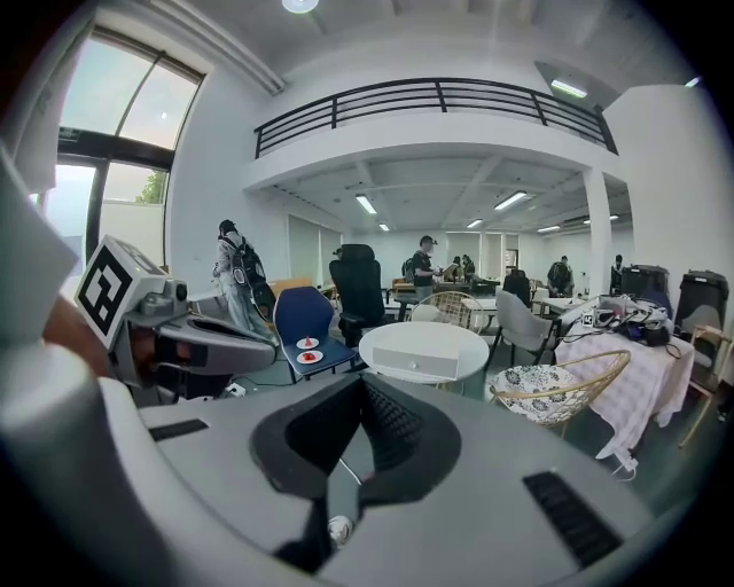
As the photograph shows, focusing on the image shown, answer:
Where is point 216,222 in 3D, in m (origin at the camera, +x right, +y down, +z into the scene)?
(-2.284, -1.070, 2.087)

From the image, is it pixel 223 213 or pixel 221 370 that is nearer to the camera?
pixel 221 370

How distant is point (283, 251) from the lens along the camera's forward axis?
3660 millimetres

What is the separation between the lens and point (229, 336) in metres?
0.131

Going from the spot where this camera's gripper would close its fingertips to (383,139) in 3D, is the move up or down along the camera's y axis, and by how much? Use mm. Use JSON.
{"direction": "up", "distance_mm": 1869}

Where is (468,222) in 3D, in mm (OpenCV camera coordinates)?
(3458, -2323, 5080)

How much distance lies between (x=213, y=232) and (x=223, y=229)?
996 millimetres

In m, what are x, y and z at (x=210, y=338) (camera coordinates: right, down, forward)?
(-0.124, 0.037, 0.111)

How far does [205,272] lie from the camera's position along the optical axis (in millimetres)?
2014

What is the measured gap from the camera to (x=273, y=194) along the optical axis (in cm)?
313.1

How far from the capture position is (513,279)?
2.779 meters

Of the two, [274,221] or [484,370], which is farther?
[274,221]

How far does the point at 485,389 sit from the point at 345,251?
1.693 meters

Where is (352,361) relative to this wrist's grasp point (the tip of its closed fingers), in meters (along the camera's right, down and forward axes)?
(-0.071, 0.389, 0.956)

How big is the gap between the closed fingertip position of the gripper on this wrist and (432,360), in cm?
38.9

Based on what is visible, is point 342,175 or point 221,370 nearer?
point 221,370

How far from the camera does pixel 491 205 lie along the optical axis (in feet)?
12.332

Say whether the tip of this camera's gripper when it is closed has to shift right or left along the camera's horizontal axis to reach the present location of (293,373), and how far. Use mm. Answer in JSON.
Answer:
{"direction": "left", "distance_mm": 527}

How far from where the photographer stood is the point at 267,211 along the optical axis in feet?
10.057

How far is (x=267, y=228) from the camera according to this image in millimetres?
3142

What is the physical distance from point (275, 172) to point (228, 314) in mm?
2194

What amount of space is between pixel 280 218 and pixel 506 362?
4.588 metres

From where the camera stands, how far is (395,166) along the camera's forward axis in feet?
8.304

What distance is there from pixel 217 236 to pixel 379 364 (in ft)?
9.957

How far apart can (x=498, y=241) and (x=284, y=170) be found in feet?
21.131

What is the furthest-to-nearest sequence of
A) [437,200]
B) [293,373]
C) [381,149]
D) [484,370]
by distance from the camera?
[437,200] > [381,149] > [484,370] > [293,373]

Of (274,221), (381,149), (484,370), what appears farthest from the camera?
(274,221)
